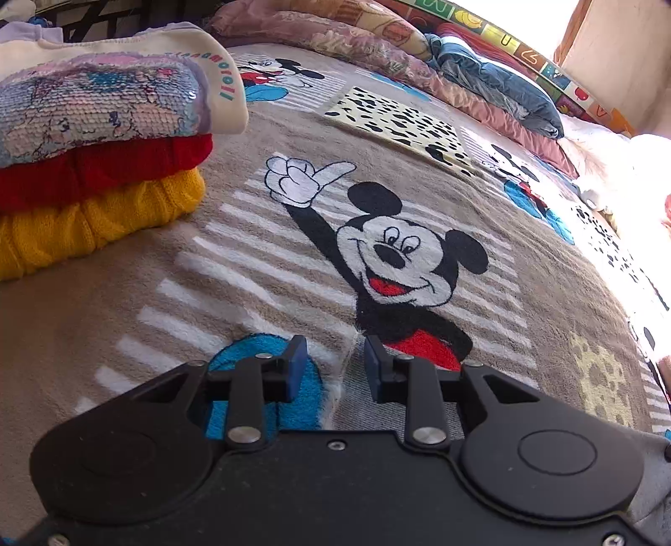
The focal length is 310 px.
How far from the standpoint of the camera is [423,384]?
0.083m

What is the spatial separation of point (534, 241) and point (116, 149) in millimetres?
482

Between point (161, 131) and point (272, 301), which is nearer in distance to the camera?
point (161, 131)

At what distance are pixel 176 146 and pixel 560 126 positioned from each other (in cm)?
128.2

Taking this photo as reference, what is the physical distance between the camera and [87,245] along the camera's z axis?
163 mm

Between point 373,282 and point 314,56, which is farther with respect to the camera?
point 314,56

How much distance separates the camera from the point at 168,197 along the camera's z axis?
0.199 metres

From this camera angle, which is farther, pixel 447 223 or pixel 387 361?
pixel 447 223

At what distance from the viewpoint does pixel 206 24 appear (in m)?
0.884

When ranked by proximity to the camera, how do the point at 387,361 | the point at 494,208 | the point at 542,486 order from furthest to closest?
1. the point at 494,208
2. the point at 387,361
3. the point at 542,486

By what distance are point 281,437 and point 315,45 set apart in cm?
111.8

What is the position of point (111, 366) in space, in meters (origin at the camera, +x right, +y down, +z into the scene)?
(-0.124, 0.052, 0.133)

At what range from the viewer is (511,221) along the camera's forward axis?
1.328 feet

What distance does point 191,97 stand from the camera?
0.139 m

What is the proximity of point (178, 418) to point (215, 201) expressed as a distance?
0.709ft

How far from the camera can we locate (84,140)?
0.112 meters

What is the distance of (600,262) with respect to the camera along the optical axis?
0.473 metres

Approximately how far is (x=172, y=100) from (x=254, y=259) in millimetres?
123

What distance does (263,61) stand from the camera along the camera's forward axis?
0.627 m

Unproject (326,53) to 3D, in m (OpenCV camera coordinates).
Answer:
(-0.036, -0.724, 0.862)

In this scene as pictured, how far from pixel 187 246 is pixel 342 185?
0.182 meters

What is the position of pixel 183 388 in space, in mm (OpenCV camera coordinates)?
(-43, 33, 75)

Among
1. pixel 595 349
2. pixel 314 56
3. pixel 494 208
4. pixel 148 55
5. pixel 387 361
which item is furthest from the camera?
pixel 314 56
